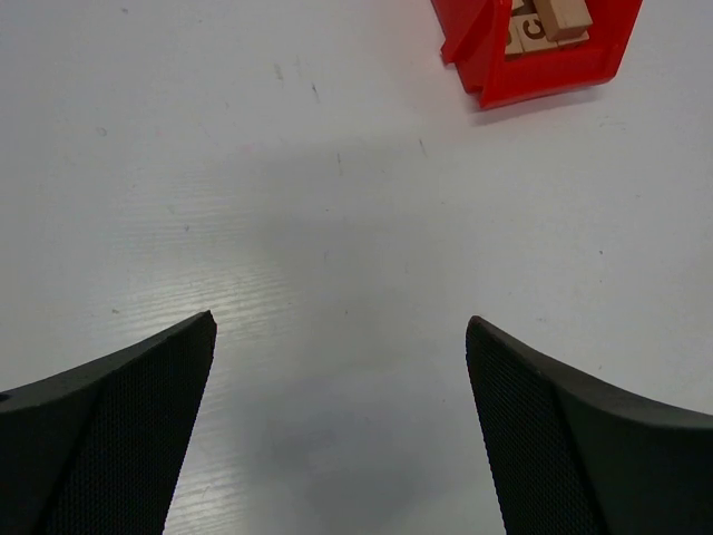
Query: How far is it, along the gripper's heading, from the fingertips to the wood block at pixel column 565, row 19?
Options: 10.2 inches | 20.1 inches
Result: 10.2 inches
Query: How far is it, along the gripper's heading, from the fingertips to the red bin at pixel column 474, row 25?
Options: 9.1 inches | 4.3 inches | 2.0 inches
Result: 9.1 inches
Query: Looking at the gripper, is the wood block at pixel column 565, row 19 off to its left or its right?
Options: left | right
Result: right
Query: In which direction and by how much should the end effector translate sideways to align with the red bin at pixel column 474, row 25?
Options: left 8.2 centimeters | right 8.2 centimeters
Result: right 8.2 centimeters
